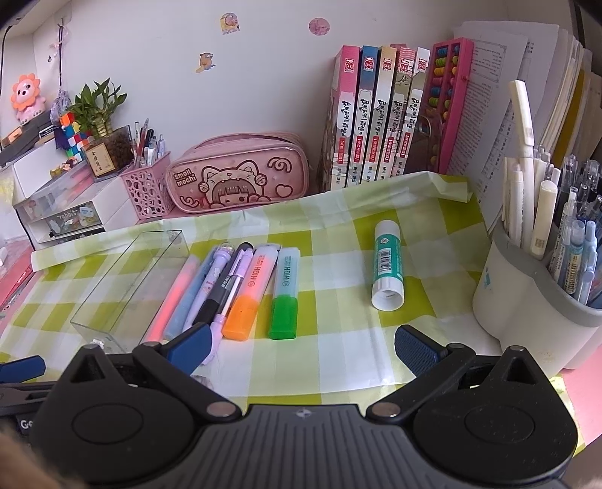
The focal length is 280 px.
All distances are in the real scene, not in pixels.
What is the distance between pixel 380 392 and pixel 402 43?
19.36 inches

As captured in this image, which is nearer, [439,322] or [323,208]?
[439,322]

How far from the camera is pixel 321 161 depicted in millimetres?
443

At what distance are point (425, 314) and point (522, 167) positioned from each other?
154mm

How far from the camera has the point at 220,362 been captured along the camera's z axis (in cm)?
22.8

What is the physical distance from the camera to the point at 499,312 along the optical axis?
0.185 m

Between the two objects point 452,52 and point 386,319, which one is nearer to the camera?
point 386,319

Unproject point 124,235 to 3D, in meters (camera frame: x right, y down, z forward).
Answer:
(-0.282, -0.041, 0.377)

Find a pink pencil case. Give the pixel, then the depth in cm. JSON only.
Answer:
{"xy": [241, 177], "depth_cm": 40.5}

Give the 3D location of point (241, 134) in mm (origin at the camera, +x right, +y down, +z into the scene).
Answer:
(-101, -211, 422)

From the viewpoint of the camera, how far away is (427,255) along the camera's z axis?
29.8 cm

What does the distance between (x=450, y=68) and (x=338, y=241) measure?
0.313 m

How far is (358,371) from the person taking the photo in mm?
207

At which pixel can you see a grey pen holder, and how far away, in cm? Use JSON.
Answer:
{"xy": [527, 297], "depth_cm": 15.3}

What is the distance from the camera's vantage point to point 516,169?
0.145 metres

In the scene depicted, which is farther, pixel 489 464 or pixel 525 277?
pixel 525 277

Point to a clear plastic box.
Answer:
(132, 282)

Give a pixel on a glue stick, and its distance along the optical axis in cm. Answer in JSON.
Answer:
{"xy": [388, 263], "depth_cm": 25.9}

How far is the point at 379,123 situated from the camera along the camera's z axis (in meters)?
0.278

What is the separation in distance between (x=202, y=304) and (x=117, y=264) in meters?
0.210

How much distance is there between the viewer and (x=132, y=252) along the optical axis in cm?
38.4
